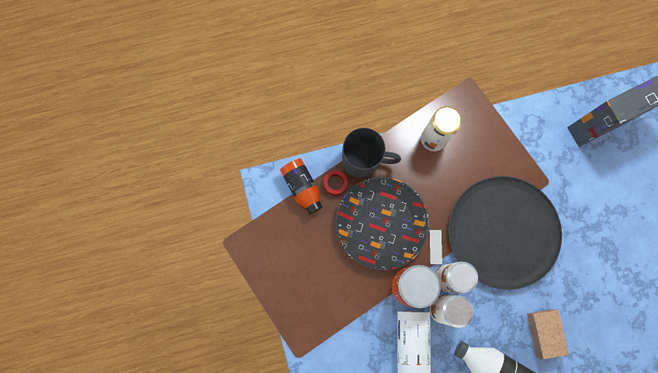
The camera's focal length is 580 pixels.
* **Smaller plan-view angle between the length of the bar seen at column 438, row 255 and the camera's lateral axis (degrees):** 90°
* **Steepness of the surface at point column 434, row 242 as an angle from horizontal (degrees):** 0°
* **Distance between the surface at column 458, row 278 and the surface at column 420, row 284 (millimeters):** 67 mm
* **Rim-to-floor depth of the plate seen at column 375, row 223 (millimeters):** 21 mm
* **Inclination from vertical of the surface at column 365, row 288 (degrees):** 90°
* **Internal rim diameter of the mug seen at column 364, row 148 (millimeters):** 77 mm
